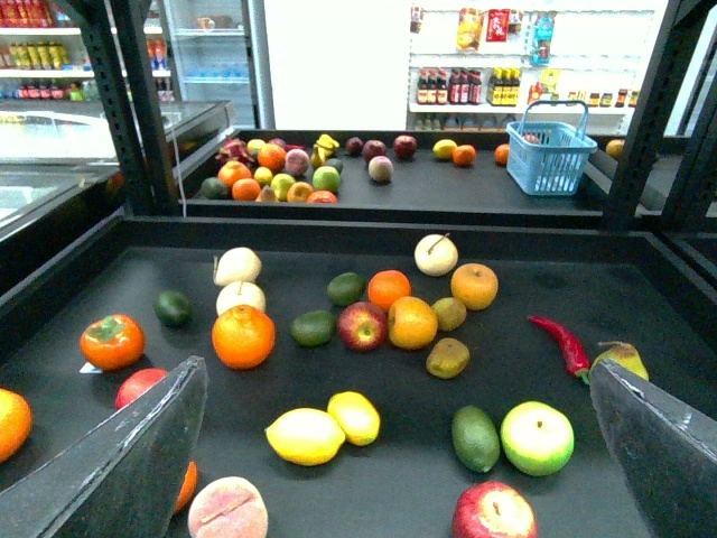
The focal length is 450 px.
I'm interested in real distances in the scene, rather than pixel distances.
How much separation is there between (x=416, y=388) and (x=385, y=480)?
159 millimetres

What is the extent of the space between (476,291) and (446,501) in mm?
383

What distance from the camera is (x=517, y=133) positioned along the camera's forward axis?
52.66 inches

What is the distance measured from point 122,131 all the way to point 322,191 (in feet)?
1.601

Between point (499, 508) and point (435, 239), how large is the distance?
22.75 inches

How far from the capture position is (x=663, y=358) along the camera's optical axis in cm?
73.0

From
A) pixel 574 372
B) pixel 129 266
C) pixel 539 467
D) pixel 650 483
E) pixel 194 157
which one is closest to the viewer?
pixel 650 483

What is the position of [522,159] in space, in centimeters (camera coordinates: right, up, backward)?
(48.0, 33.6, -130.3)

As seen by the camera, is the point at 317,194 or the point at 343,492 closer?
the point at 343,492

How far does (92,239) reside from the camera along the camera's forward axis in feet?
3.145

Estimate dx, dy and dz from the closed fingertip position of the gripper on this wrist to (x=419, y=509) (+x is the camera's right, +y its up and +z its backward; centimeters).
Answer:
(6.3, -25.1, -41.6)

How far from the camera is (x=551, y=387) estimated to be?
2.204 feet

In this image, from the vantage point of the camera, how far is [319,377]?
699 millimetres

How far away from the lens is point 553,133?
143.9 cm

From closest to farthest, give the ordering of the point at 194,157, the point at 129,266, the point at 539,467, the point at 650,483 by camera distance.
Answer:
the point at 650,483, the point at 539,467, the point at 129,266, the point at 194,157

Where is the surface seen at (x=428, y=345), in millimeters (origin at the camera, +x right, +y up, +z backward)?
(118, -121, -757)

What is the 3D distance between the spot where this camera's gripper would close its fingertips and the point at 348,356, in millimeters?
649

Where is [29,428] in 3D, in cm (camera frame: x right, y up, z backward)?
(-42.6, -20.0, -57.2)

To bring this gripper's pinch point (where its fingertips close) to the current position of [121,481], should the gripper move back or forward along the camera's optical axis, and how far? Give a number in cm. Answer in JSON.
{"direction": "back", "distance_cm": 3.0}

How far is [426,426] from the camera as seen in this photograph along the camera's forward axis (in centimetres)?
61.4

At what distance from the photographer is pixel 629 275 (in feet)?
3.075

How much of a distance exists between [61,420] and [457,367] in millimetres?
574

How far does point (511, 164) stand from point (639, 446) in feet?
4.730

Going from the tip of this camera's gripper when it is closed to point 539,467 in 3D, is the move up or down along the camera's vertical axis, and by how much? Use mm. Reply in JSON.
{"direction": "down", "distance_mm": 203}

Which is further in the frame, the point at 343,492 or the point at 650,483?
the point at 343,492

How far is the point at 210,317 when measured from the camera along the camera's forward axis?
2.729 ft
